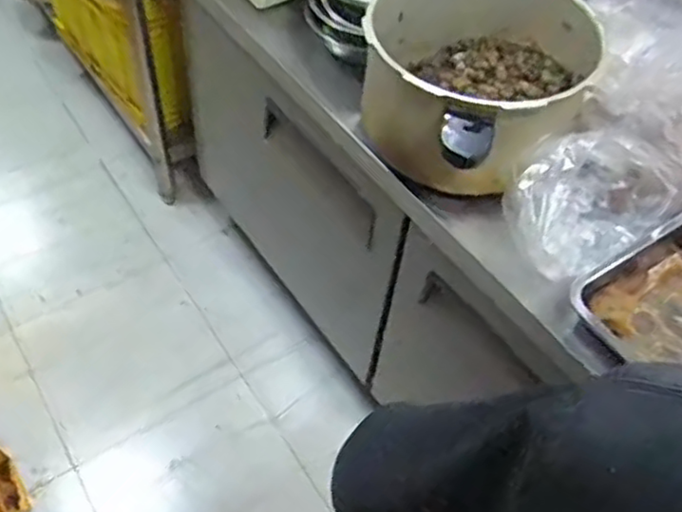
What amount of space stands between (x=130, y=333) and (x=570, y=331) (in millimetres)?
1064

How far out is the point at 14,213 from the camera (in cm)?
177.5

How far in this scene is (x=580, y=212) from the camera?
32.35 inches

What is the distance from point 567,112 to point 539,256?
177 mm

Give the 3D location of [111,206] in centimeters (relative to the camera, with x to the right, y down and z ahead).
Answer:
(-60.0, -12.9, 181.0)

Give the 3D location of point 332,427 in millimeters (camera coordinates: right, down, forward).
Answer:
(-17, 357, 1467)

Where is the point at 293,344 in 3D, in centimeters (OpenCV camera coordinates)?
(-10.5, 19.3, 153.6)

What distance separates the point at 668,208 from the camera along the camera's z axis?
0.88 m

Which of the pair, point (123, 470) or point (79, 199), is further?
point (79, 199)

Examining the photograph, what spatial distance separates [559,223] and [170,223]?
1.19 metres

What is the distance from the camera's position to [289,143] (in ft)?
3.79

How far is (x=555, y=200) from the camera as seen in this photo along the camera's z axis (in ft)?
2.62

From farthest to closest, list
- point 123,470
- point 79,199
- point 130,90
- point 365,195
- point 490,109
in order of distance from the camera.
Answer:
point 79,199 > point 130,90 > point 123,470 > point 365,195 > point 490,109

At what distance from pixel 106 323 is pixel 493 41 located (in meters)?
1.06

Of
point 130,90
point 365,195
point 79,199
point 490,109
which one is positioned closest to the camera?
point 490,109

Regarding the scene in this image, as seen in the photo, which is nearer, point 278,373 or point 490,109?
point 490,109

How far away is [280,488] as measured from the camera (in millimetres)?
1436

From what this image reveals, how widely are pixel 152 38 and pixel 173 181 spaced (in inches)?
16.21

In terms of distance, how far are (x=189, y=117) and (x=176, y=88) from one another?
0.227ft

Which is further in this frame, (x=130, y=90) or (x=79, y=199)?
(x=79, y=199)

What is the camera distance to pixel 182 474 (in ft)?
4.71

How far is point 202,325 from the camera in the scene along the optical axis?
1567 millimetres

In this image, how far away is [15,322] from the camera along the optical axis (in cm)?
157.2
